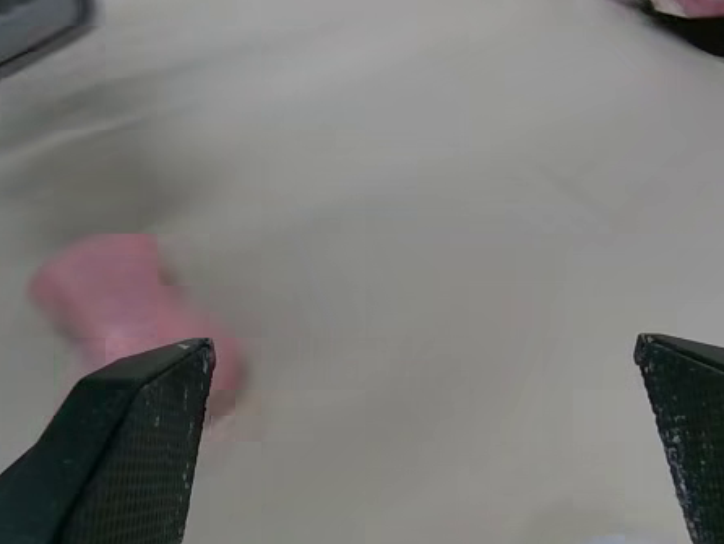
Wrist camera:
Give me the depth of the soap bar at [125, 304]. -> 0.210m
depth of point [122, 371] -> 0.078m
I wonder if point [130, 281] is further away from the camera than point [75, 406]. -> yes
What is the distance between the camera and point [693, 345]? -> 0.091m
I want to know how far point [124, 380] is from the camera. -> 0.073m
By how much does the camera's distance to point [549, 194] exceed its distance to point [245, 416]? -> 0.094m
